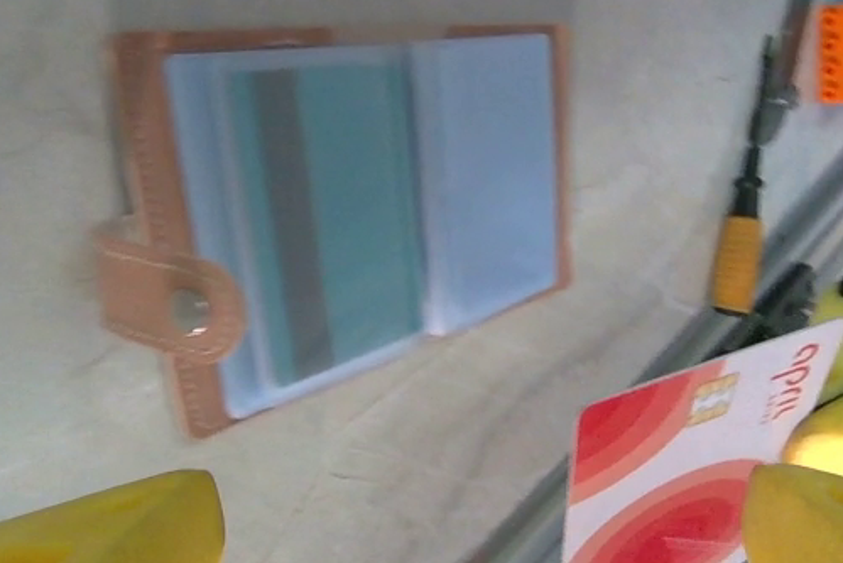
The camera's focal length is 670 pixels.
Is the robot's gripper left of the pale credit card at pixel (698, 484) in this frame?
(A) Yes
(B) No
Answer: A
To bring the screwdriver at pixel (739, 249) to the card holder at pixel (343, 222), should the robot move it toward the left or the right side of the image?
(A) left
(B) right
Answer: A
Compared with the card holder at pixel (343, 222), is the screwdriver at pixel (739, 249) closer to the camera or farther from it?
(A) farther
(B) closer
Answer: A
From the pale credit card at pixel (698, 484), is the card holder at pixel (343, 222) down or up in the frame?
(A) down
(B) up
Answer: B
